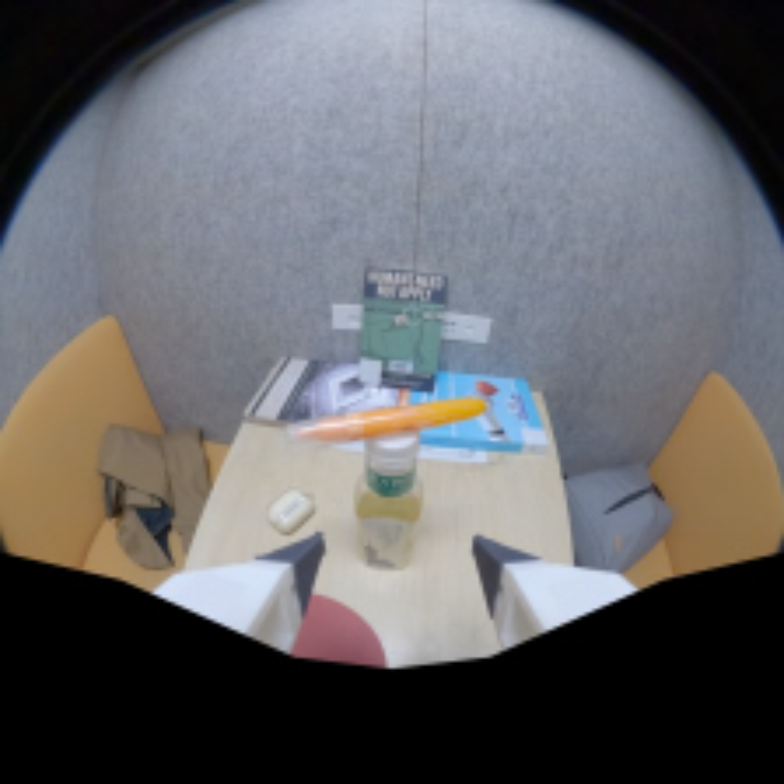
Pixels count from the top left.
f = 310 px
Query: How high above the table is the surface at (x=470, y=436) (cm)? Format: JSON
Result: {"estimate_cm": 2.6}
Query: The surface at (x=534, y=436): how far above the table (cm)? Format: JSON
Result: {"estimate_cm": 2.4}
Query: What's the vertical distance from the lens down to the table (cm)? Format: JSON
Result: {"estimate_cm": 35.7}
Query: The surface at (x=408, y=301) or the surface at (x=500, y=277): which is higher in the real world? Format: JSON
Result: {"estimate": "surface at (x=500, y=277)"}
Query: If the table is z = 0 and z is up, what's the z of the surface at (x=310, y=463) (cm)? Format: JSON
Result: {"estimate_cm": 0.0}
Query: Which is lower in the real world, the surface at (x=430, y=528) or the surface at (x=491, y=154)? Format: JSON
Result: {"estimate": "surface at (x=430, y=528)"}
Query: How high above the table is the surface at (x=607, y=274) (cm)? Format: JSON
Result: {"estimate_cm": 28.8}
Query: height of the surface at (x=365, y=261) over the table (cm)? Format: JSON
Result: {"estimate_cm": 23.6}
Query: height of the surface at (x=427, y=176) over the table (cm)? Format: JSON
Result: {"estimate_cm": 39.6}
